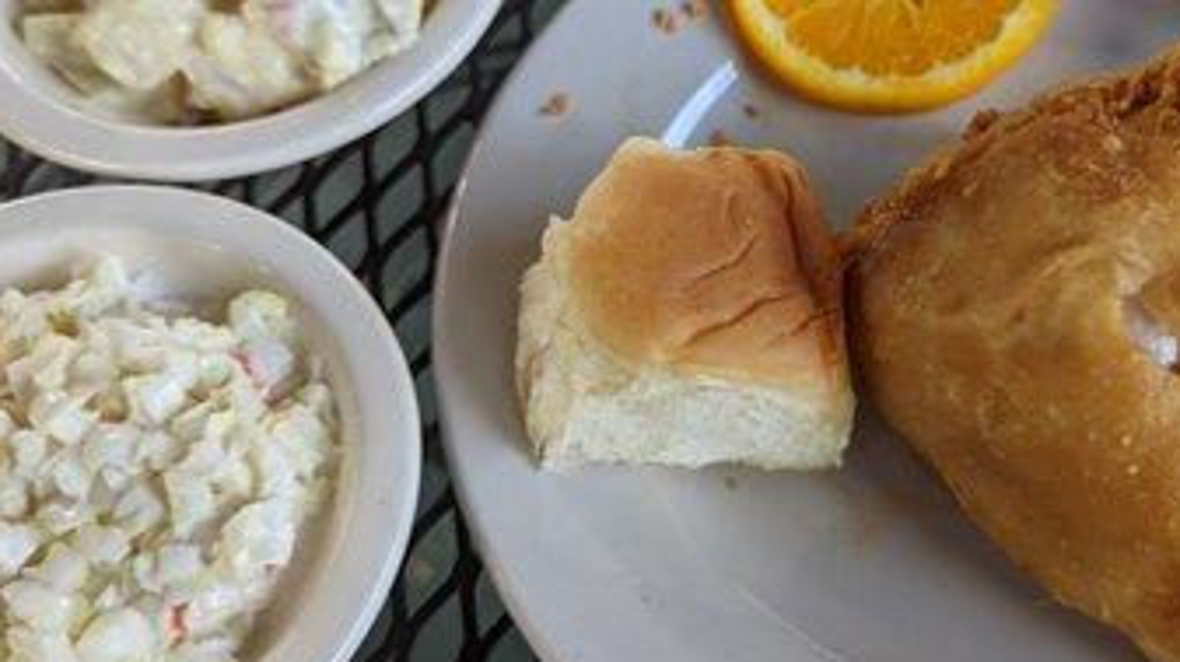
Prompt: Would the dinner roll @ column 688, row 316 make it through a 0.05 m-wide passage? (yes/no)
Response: no

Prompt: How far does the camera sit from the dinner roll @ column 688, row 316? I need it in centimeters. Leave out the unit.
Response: 49.1

